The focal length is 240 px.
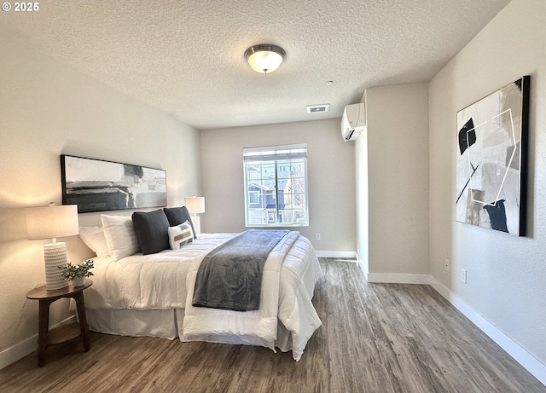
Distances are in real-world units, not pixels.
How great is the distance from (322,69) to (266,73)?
61 centimetres

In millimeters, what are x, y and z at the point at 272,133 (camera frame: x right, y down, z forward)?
(-8, -1220, 4566)

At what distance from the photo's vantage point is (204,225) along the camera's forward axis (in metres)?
4.84

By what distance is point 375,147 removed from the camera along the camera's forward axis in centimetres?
311

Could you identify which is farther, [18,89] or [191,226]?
[191,226]

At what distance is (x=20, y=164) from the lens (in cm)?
191

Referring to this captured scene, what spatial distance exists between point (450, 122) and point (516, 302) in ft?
5.82

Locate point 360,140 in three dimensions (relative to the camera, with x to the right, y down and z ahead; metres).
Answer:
(1.37, -0.88, 3.70)

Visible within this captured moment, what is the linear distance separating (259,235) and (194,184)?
2.26 meters

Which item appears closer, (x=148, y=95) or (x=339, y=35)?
(x=339, y=35)

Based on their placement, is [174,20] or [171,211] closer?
[174,20]

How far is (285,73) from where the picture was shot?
2.63 metres

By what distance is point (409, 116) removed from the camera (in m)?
3.03

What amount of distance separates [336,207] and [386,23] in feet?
9.77

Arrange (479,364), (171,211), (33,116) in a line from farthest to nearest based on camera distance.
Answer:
(171,211) > (33,116) > (479,364)

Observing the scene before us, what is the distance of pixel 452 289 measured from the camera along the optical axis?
8.33 feet

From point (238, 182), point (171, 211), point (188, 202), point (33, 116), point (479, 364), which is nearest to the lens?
point (479, 364)

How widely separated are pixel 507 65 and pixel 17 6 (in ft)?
11.5

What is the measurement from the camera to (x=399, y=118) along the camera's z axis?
3.05m

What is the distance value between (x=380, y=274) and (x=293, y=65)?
9.15 feet

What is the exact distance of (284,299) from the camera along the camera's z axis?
1.80m

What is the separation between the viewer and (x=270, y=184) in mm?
4660

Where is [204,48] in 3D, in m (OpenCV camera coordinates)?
(-0.61, -1.33, 2.11)
